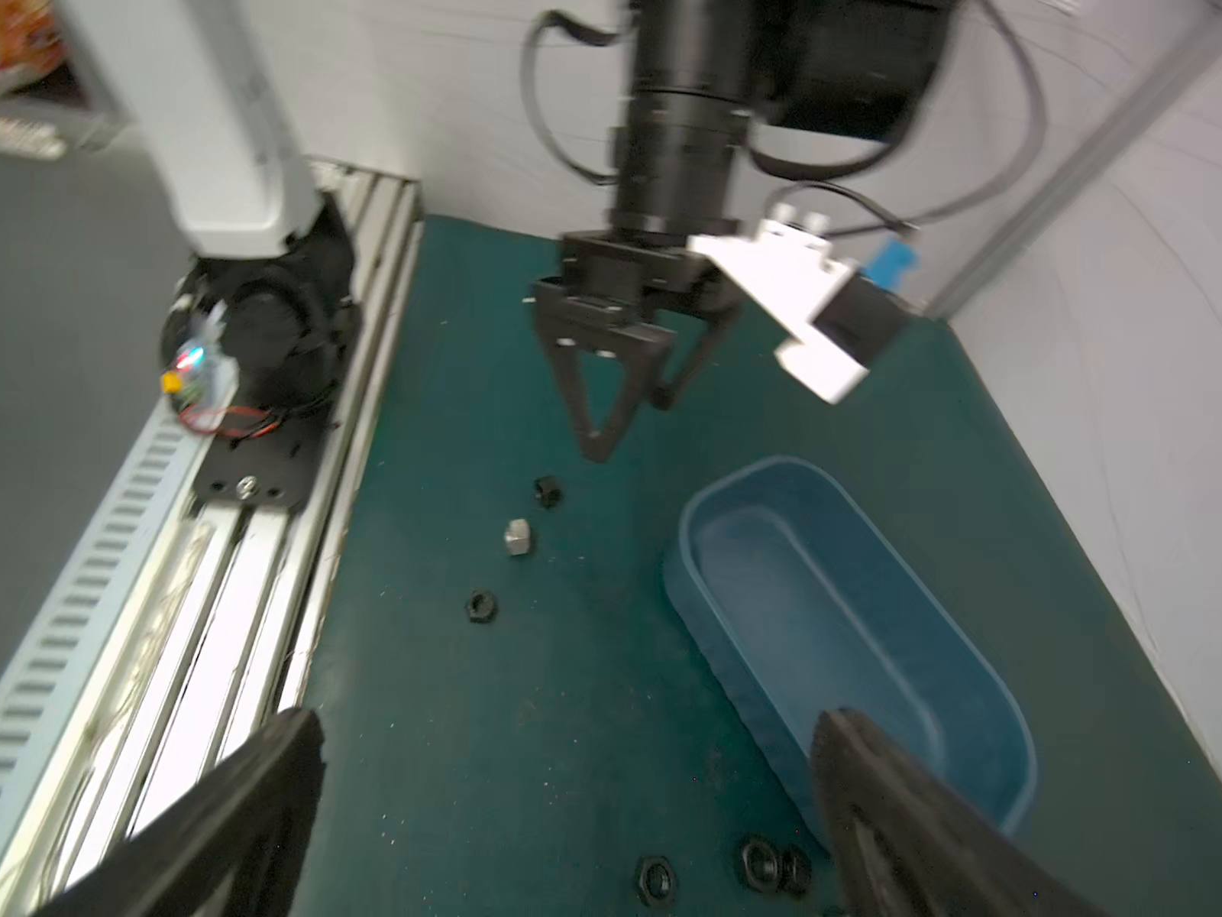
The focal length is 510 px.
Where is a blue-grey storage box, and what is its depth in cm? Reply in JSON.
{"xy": [820, 628], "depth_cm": 42.5}
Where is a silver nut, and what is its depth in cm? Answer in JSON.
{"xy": [520, 533], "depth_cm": 39.9}
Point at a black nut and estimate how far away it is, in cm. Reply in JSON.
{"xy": [484, 603], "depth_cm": 36.9}
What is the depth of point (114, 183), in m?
0.509
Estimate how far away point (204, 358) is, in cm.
40.6
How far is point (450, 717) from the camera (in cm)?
32.3
